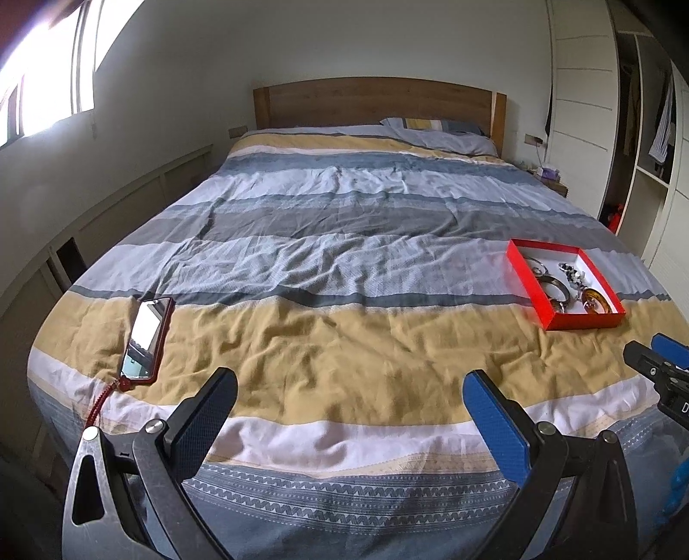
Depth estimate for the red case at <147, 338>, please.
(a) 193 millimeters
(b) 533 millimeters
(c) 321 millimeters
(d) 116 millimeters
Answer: (c)
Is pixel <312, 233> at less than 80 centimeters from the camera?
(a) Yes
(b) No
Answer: (a)
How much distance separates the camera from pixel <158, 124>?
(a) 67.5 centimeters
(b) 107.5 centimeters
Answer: (b)
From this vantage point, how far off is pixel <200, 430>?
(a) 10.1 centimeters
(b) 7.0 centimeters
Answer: (b)
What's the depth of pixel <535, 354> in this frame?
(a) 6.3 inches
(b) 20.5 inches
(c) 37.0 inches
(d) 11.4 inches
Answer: (d)
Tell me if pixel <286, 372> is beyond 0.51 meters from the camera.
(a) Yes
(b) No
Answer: (b)
